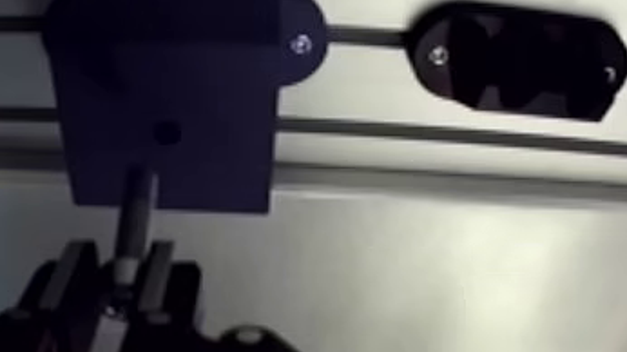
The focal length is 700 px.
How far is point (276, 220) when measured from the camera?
352 millimetres

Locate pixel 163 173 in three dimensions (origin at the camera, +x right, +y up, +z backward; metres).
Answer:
(-0.053, 0.001, -0.244)

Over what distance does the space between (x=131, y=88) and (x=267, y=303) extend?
0.209 metres

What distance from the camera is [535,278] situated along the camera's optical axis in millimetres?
392

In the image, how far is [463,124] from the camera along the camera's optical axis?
1.066 feet

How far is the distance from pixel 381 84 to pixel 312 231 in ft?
0.297

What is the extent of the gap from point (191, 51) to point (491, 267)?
0.779 ft

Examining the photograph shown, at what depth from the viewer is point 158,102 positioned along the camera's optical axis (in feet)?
0.733

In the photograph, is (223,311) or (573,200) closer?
(573,200)

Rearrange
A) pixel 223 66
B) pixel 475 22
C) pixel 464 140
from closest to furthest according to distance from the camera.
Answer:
pixel 223 66 → pixel 475 22 → pixel 464 140

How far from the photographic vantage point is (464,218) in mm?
356

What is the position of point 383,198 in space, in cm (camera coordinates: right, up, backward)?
(3.4, -1.1, -34.0)

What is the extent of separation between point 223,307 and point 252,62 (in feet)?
0.719

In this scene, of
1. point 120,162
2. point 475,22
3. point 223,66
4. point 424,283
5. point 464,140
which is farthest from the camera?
point 424,283

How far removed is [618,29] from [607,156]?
0.258 feet

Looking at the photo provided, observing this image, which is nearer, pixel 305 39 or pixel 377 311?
pixel 305 39

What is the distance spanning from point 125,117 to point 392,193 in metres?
0.155

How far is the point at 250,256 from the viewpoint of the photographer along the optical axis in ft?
1.212

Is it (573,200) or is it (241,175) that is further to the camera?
(573,200)

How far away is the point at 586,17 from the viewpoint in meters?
0.285

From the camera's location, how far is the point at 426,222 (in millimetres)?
356

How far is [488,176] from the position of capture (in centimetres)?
34.9

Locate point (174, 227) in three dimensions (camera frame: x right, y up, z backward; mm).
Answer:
(-72, -27, -356)
